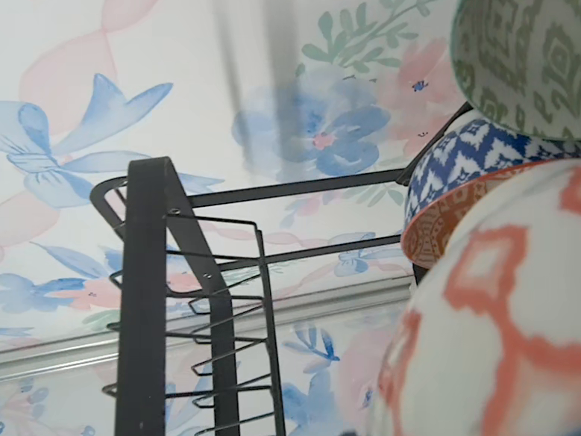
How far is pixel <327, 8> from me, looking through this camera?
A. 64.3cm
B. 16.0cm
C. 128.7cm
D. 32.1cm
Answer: D
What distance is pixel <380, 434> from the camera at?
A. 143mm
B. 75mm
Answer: B
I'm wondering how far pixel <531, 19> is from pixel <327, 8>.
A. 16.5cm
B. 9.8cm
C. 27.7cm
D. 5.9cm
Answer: A
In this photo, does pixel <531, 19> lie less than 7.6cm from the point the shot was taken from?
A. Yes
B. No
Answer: B
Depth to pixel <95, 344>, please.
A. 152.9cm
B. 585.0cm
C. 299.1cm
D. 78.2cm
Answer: D
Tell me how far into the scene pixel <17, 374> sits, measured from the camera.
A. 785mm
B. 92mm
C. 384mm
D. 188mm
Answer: A
